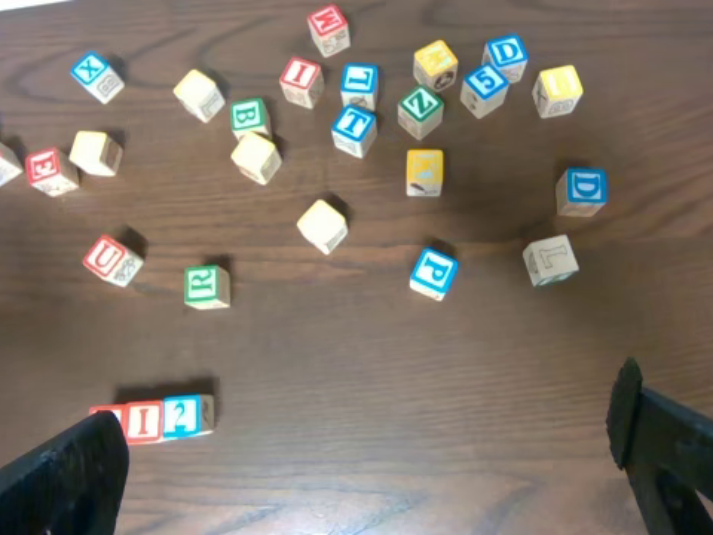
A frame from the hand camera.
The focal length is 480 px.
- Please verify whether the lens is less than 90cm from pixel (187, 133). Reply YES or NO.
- YES
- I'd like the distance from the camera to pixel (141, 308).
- 42.8cm
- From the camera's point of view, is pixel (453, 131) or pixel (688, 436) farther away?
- pixel (453, 131)
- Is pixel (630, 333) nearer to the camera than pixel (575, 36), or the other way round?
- pixel (630, 333)
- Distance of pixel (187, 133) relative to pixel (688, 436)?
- 48.1cm
